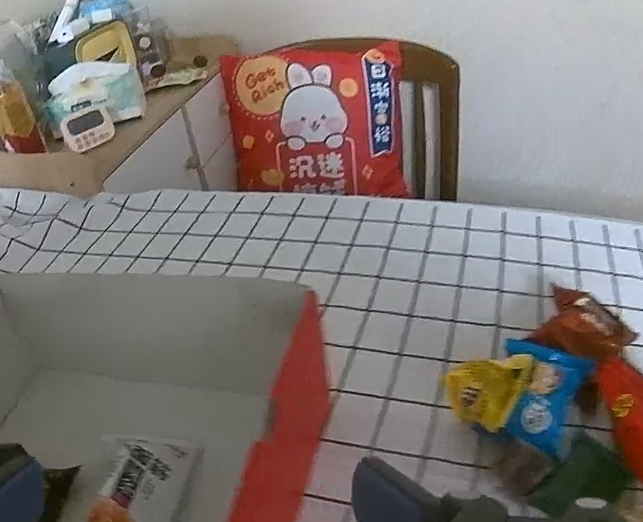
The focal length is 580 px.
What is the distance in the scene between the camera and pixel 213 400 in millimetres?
432

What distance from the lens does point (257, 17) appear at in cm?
116.1

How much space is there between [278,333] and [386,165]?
811mm

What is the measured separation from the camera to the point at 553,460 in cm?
34.8

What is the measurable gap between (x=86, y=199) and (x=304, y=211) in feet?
1.03

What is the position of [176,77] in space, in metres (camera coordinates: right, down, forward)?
(-0.261, -0.354, 1.043)

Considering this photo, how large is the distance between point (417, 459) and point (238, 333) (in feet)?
0.50

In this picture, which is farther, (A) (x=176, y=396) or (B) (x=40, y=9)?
(B) (x=40, y=9)

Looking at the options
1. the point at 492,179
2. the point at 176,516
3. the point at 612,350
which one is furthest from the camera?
the point at 492,179

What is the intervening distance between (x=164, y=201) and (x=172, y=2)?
69.3cm

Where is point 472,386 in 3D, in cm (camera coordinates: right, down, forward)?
(10.1, 7.8, 36.5)

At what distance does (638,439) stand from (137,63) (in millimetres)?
1097

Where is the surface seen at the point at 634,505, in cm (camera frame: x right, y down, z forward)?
(21.8, 15.0, 32.3)

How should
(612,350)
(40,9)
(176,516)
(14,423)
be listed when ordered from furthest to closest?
(40,9)
(14,423)
(612,350)
(176,516)

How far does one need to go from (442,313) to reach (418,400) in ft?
0.32

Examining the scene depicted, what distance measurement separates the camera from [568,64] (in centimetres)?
106.2

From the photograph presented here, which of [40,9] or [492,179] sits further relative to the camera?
[492,179]

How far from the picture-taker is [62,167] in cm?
73.8

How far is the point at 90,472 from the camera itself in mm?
383

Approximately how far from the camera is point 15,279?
0.42 metres

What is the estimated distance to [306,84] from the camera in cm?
108.2

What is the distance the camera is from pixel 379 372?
44.7 centimetres

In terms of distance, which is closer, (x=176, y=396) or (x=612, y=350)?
(x=612, y=350)
